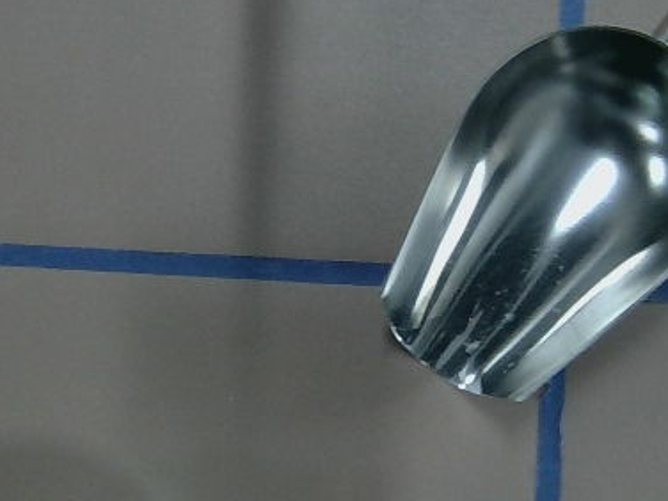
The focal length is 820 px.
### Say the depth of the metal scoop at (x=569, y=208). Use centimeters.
I'd estimate 32 centimetres.

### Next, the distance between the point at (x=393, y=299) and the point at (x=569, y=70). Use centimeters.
About 11 centimetres, straight-line.

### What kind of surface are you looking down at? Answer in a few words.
A flat, plain grey surface

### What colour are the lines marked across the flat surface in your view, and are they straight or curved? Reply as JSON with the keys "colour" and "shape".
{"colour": "blue", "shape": "straight"}

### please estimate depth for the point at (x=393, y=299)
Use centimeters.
The point at (x=393, y=299) sits about 33 centimetres away.

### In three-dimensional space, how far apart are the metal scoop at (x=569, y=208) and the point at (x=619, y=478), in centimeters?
Best guess: 11 centimetres.

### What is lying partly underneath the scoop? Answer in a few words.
Blue lines on the surface

